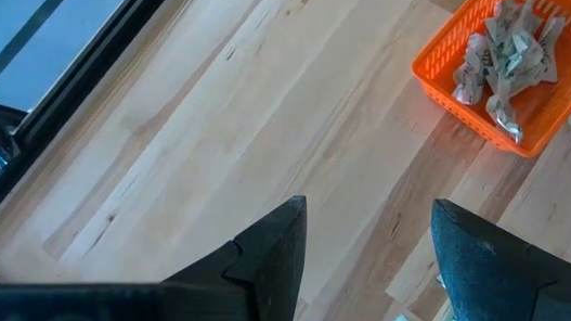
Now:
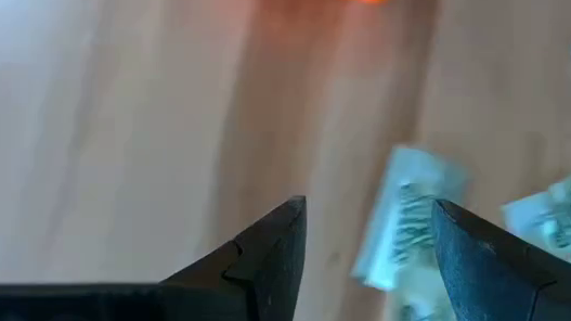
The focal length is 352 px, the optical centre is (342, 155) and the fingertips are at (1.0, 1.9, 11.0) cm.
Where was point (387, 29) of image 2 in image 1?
[502, 165]
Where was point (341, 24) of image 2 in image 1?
[478, 152]
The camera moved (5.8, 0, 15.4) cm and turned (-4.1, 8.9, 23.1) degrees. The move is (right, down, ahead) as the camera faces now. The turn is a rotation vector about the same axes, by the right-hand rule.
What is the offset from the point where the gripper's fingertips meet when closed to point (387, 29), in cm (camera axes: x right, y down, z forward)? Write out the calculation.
In image 1: (502, 165)
Lens distortion: small
With the camera's turn undone = (502, 165) rotated by (4.1, -8.9, -23.1) degrees = (429, 91)
Parallax in y = 91 − 29 = 62 px
Pixels from centre = 91 − 155 = -64 px
Depth = (focal length × move down − pixels from centre × move ahead) / parallax = (352 × 0 − (-64) × 15.4) / 62 = (0 − (-985.6)) / 62 = 985.6 / 62 = 15.9 cm
Right of the camera = (x − centre x) × depth / focal length = (387 − 342) × 15.9 / 352 = 2.0 cm
Down from the camera = (y − centre y) × depth / focal length = (29 − 155) × 15.9 / 352 = -5.7 cm
From the fingertips = (right, down, depth) − fingertips = (2.0, -5.7, 15.9) − (1.0, 1.9, 11.0) = (1.0, -7.6, 4.9) cm
Between the fingers? no
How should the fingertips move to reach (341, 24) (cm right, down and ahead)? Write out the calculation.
In image 1: (478, 152)
Lens distortion: small
With the camera's turn undone = (478, 152) rotated by (4.1, -8.9, -23.1) degrees = (404, 87)
Parallax in x = 404 − 341 = 63 px
Pixels from centre = 404 − 342 = 62 px
Depth = (focal length × move right − pixels from centre × move ahead) / parallax = (352 × 5.8 − 62 × 15.4) / 63 = (2041.6 − 954.8) / 63 = 1086.8 / 63 = 17.3 cm
Right of the camera = (x − centre x) × depth / focal length = (341 − 342) × 17.3 / 352 = 0.0 cm
Down from the camera = (y − centre y) × depth / focal length = (24 − 155) × 17.3 / 352 = -6.4 cm
From the fingertips = (right, down, depth) − fingertips = (0.0, -6.4, 17.3) − (1.0, 1.9, 11.0) = (-1.0, -8.3, 6.3) cm
Between the fingers? no
